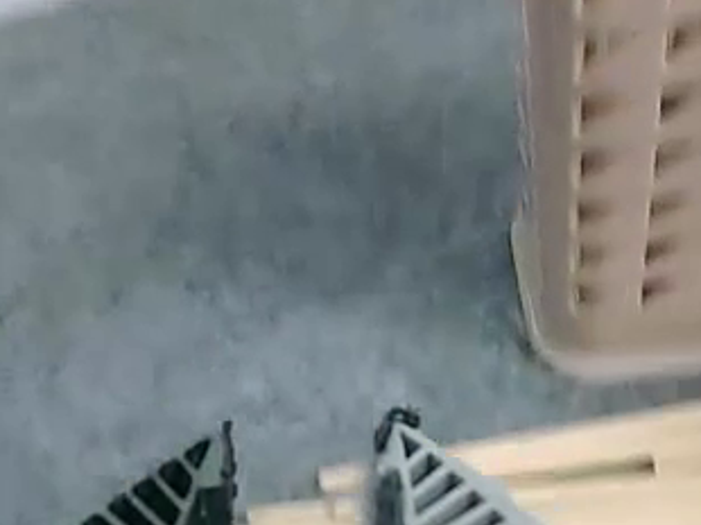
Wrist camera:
How far are pixel x=102, y=279 and pixel x=659, y=388 from each other? Use centimeters.
Answer:
Straight line: 17.6 centimetres.
Quick one: depth of pixel x=659, y=388? Use centimeters.
Answer:
Looks like 27.7 centimetres.
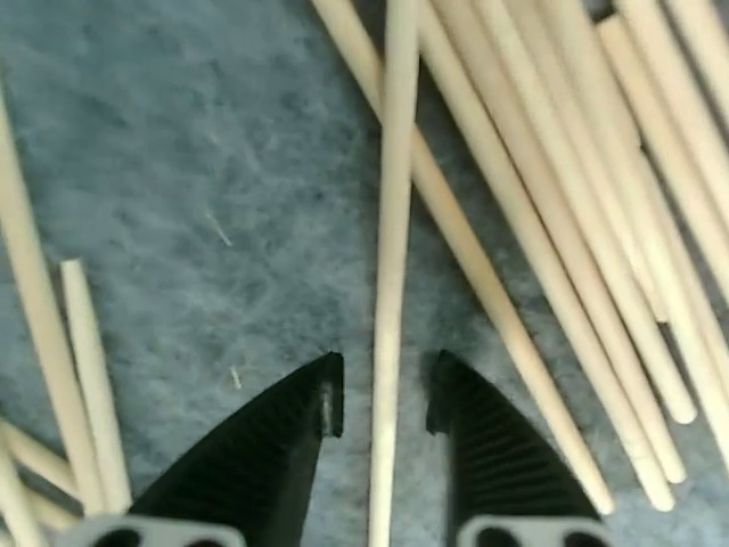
How far are pixel x=526, y=442 and pixel x=120, y=430 from each other? Use centimeters.
Answer:
Straight line: 9.8 centimetres.
Quick one: depth of pixel x=120, y=430? Use centimeters.
Answer:
Looks like 12.9 centimetres.
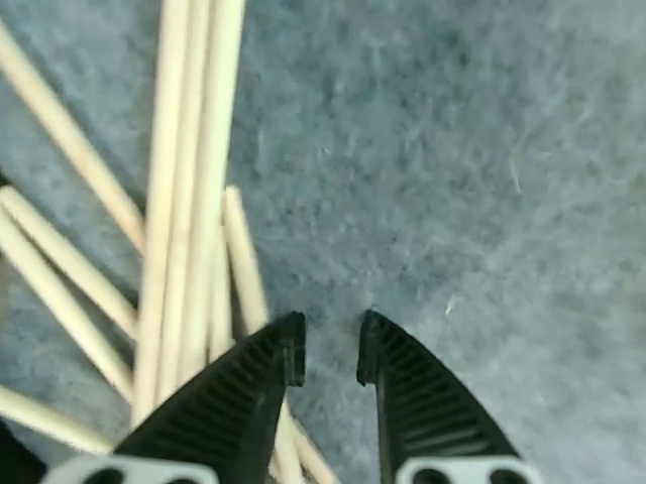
How far are pixel x=435, y=65 and pixel x=313, y=378 from each other? Use centimeters.
Answer:
Straight line: 8.7 centimetres.
Quick one: depth of pixel x=292, y=49? Use centimeters.
Answer:
Looks like 9.7 centimetres.
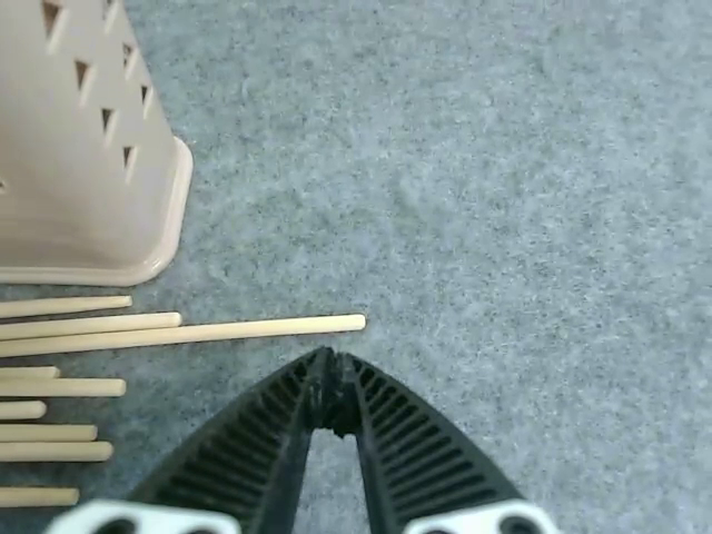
How far are pixel x=239, y=46 and pixel x=669, y=369 from each other? Use centimeters.
Answer:
Straight line: 23.6 centimetres.
Quick one: depth of pixel x=112, y=367? Use centimeters.
Answer:
Looks like 17.1 centimetres.
